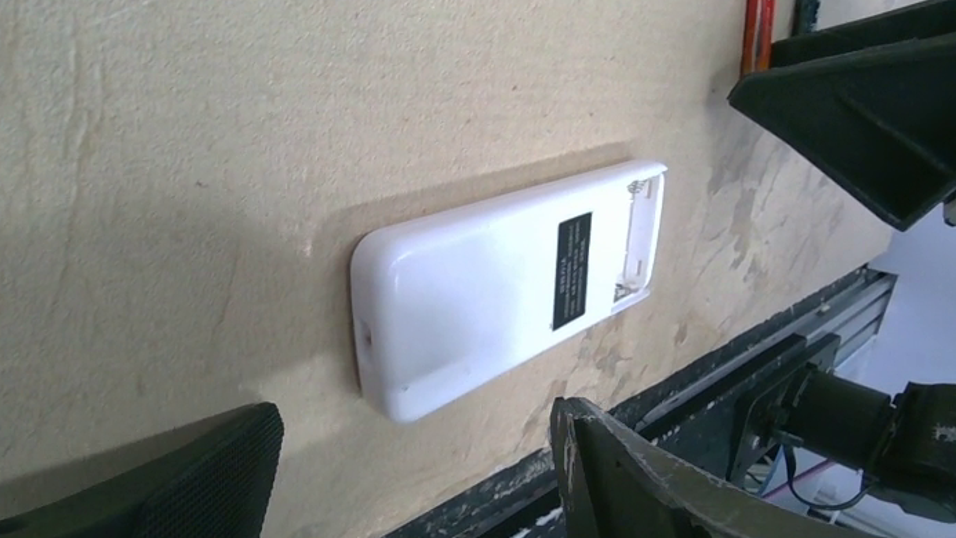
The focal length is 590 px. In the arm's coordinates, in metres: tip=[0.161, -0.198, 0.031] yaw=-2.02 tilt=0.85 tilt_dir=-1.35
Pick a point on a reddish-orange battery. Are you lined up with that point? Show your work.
Reddish-orange battery: pixel (752, 48)
Spot straight below the gripper: (400, 394)
Error right in the image ~ 0.199 m
Error up in the image ~ 0.094 m
Image right, in the arm's axes = (cos(yaw), sin(yaw)) = (cos(-2.02), sin(-2.02)) = (-0.434, -0.901)
Image up, in the arm's axes = (-sin(yaw), cos(yaw)) = (0.901, -0.434)
Move = error right * image right + error up * image up = 0.199 * (-0.434, -0.901) + 0.094 * (0.901, -0.434) = (-0.002, -0.220) m
New position = tip + move = (0.161, -0.198) + (-0.002, -0.220) = (0.159, -0.418) m
Distance to move = sqrt((-0.002)**2 + (-0.220)**2) = 0.220 m
Lined up (within 0.02 m)? 0.220 >= 0.02, so no
